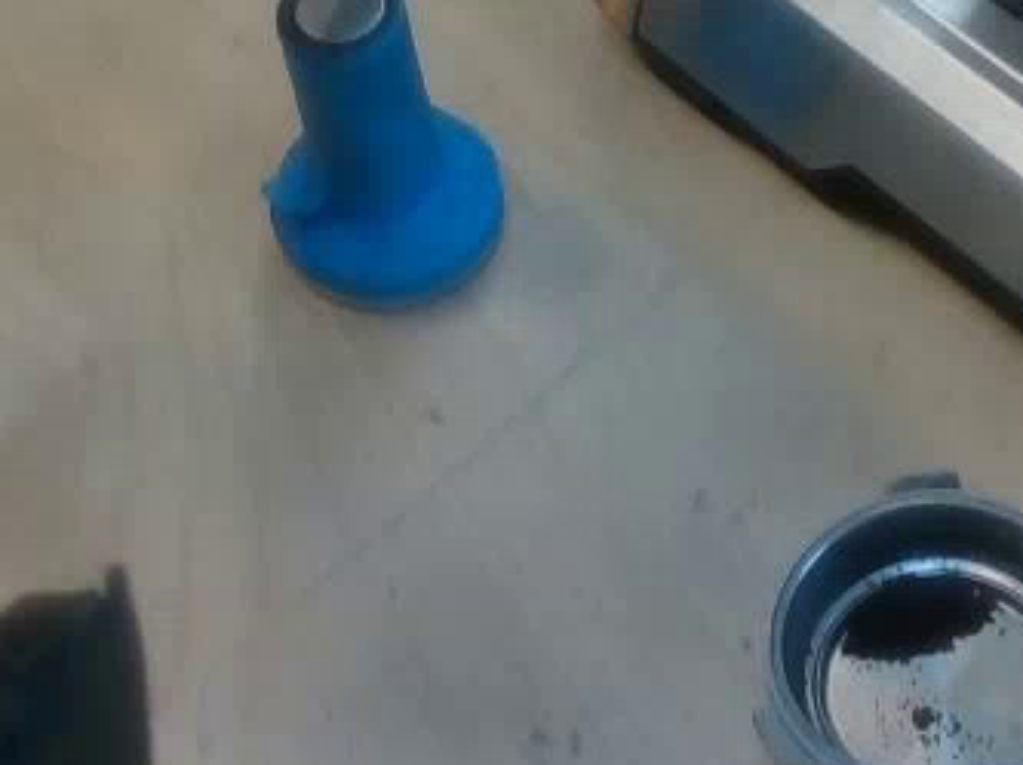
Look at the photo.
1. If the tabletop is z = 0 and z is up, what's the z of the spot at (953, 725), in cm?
1.7 cm.
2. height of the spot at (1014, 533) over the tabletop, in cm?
3.6 cm.
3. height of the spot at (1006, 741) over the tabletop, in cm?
1.9 cm.
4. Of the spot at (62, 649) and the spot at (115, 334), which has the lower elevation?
The spot at (115, 334).
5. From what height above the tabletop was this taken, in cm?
34.2 cm.
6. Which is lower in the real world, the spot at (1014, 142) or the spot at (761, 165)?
The spot at (761, 165).
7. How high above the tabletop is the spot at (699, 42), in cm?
2.8 cm.
